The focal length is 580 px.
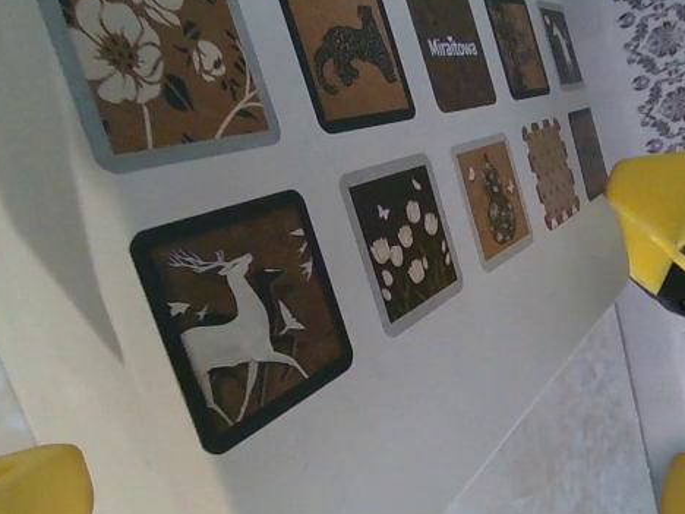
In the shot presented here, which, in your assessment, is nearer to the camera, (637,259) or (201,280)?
(201,280)

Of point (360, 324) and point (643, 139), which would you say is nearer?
point (360, 324)

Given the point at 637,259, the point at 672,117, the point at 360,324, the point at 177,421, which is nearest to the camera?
the point at 177,421

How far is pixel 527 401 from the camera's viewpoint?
6.88 inches

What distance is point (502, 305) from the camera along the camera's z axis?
172 millimetres

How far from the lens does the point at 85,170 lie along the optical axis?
0.089 metres

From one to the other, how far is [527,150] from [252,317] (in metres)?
0.136

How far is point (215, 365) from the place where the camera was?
0.096 m

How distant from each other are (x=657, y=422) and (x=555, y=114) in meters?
0.440

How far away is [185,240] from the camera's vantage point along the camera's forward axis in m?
0.096

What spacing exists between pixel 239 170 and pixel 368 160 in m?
0.038

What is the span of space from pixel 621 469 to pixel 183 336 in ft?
1.494

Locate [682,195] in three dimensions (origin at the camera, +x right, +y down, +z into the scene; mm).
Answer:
(105, -19, 172)

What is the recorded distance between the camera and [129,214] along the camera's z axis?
0.296 ft

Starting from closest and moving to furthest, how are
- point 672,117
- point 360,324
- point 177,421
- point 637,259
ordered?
1. point 177,421
2. point 360,324
3. point 637,259
4. point 672,117

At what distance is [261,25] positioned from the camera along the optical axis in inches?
4.65

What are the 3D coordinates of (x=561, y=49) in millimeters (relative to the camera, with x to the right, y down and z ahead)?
(95, -90, 246)

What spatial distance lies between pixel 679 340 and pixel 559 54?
39.1cm

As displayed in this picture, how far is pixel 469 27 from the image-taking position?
18.4cm

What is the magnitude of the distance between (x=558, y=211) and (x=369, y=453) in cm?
13.3

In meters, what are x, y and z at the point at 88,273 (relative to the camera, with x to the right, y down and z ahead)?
(-0.041, 0.003, 0.096)

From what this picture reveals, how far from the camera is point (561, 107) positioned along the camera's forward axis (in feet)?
0.761

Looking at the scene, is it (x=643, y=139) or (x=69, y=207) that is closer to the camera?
(x=69, y=207)
